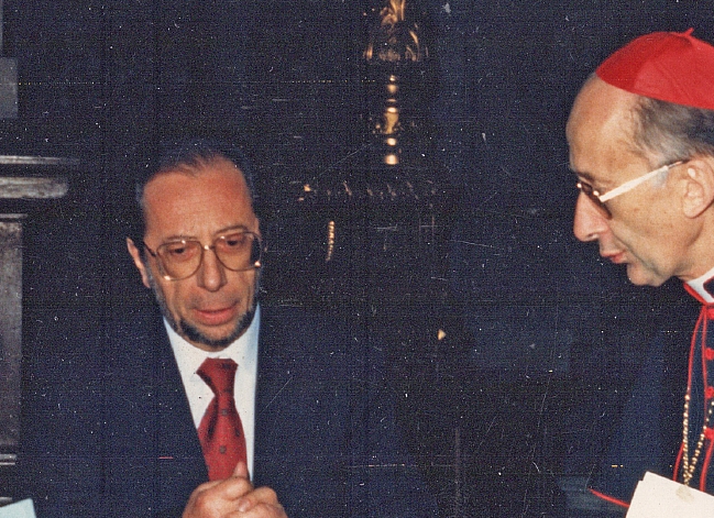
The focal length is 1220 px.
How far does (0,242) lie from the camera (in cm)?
290

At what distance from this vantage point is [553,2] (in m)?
3.01

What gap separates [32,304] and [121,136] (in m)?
0.45

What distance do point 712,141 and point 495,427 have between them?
2.73ft

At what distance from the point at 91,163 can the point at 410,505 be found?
3.68ft

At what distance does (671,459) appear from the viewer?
9.35 feet

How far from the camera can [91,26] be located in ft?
9.68

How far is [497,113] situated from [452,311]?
1.61ft

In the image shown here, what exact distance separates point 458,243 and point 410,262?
12cm

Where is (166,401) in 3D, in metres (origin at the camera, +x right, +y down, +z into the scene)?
(-0.45, 0.34, 2.87)

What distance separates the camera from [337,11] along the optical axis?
298cm

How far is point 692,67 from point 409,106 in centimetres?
66

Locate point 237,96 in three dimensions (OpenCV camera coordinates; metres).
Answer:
(-0.29, -0.39, 2.95)

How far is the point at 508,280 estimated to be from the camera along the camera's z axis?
9.78 feet

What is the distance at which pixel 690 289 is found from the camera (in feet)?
9.41

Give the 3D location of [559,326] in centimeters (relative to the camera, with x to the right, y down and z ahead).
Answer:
(49, 16, 296)

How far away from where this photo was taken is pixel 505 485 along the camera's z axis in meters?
2.95

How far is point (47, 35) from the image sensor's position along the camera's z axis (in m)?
2.95
